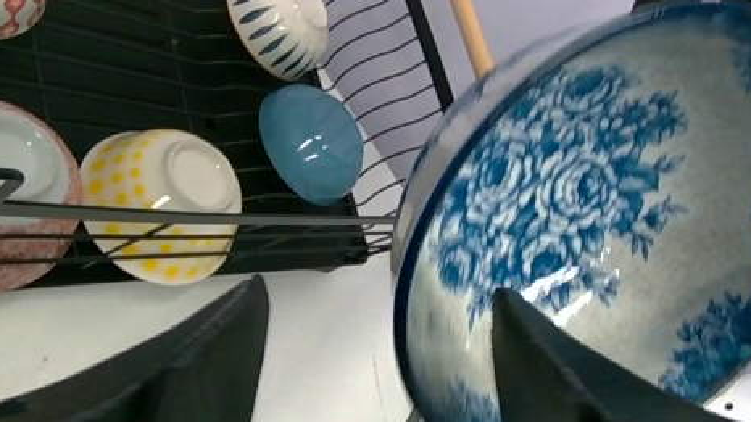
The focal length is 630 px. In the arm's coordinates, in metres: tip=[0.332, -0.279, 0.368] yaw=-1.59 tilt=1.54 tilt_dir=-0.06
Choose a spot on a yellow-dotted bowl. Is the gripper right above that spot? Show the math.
Yellow-dotted bowl: at (150, 169)
Going straight down, the gripper lands at: (378, 298)
Offset right in the picture ≈ 0.022 m, after correcting for the viewing angle (in raw pixels, the point is left of the landing spot)
Offset up in the picture ≈ 0.195 m
Picture right, in the arm's axes = (cos(yaw), sin(yaw)) = (cos(-1.59), sin(-1.59)) = (-0.019, -1.000)
Picture up, in the arm's axes = (-sin(yaw), cos(yaw)) = (1.000, -0.019)
Move = offset right × picture right + offset up × picture up = 0.022 × (-0.019, -1.000) + 0.195 × (1.000, -0.019) = (0.195, -0.026) m
New position = tip + move = (0.332, -0.279) + (0.195, -0.026) = (0.527, -0.305) m
Length of the move = √(0.195² + (-0.026)²) = 0.197 m
Lined up (within 0.02 m)? 0.197 ≥ 0.02, so no
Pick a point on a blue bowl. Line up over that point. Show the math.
Blue bowl: at (307, 129)
Going straight down, the gripper lands at: (378, 298)
Offset right in the picture ≈ 0.139 m, after correcting for the viewing angle (in raw pixels, the point is left of the landing spot)
Offset up in the picture ≈ 0.319 m
Picture right, in the arm's axes = (cos(yaw), sin(yaw)) = (cos(-1.59), sin(-1.59)) = (-0.019, -1.000)
Picture up, in the arm's axes = (-sin(yaw), cos(yaw)) = (1.000, -0.019)
Move = offset right × picture right + offset up × picture up = 0.139 × (-0.019, -1.000) + 0.319 × (1.000, -0.019) = (0.316, -0.145) m
New position = tip + move = (0.332, -0.279) + (0.316, -0.145) = (0.648, -0.424) m
Length of the move = √(0.316² + (-0.145)²) = 0.348 m
Lined up before moving (within 0.02 m)? 0.348 ≥ 0.02, so no
